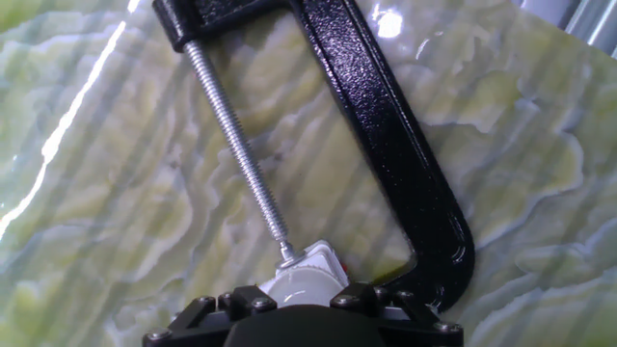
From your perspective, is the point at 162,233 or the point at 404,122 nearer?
the point at 404,122

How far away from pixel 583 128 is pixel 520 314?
0.15 meters

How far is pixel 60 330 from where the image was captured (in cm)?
34.1

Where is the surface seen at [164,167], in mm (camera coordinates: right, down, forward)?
(-114, -2, 337)

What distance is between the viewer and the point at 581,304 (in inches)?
12.86

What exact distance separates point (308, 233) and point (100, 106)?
188 mm

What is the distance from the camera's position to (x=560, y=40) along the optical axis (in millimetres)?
325

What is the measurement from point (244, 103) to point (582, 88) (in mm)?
254

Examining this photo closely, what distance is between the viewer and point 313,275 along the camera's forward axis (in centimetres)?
25.1

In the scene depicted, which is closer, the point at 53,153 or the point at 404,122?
the point at 404,122

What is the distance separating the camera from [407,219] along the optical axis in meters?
0.32

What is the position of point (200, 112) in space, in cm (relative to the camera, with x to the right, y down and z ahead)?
(-8.6, -4.4, 33.6)

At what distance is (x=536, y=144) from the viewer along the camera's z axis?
12.85 inches

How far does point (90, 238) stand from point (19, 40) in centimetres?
16.5

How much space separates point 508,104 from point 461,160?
0.05 m

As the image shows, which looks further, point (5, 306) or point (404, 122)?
point (5, 306)

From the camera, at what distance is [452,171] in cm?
32.8

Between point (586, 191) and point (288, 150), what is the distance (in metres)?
0.23

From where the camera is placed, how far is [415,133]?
316 mm

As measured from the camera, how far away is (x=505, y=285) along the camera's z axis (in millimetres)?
328

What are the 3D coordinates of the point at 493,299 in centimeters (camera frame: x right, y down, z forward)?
(13.6, 9.7, 32.8)
